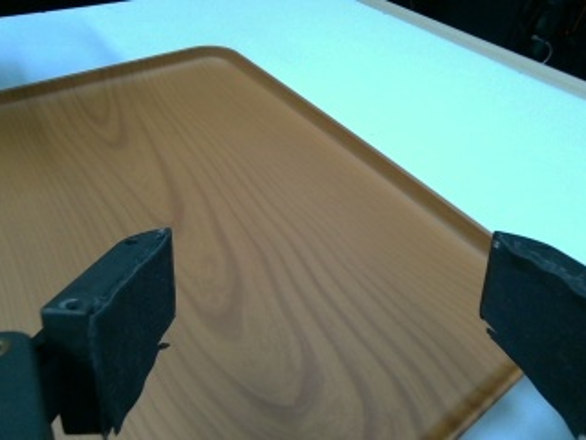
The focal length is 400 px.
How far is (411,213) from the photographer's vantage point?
25.1 centimetres

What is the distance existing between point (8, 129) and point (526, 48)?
1655 mm

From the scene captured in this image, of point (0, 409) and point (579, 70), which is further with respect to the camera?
point (579, 70)

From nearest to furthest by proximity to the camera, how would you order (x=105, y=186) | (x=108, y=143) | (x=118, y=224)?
(x=118, y=224) → (x=105, y=186) → (x=108, y=143)

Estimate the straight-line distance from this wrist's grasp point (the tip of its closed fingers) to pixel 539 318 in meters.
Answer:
0.055

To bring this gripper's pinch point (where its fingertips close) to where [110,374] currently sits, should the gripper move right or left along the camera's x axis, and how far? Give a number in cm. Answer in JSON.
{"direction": "left", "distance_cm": 3.9}

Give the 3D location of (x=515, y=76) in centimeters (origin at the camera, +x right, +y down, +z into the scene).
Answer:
(22.5, -14.5, 40.2)

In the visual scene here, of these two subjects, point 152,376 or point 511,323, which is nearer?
point 511,323

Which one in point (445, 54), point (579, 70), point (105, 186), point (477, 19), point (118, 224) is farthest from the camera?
point (579, 70)

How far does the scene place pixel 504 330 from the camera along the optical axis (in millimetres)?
89

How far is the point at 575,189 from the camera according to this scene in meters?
0.279

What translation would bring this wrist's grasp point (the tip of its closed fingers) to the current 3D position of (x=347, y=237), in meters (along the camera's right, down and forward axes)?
(0.024, 0.004, 0.123)

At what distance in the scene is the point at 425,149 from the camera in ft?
1.009

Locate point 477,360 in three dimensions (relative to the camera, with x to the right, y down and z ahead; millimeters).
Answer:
(85, 65, 183)

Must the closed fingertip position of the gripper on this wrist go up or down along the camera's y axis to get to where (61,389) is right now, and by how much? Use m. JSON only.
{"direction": "down", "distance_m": 0.022}

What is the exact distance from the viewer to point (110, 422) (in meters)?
0.068

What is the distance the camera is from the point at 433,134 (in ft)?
1.060

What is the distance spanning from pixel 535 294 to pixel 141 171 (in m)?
0.251

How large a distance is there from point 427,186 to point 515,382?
0.141 metres

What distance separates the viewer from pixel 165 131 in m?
0.308

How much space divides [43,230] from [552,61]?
1.772m

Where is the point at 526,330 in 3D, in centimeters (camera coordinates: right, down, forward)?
(4.8, 2.3, 8.2)

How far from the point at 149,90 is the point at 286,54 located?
0.506 feet

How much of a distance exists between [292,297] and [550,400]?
0.454 ft

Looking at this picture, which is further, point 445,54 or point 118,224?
point 445,54

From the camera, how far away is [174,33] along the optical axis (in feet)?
1.479

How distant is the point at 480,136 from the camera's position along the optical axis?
0.322m
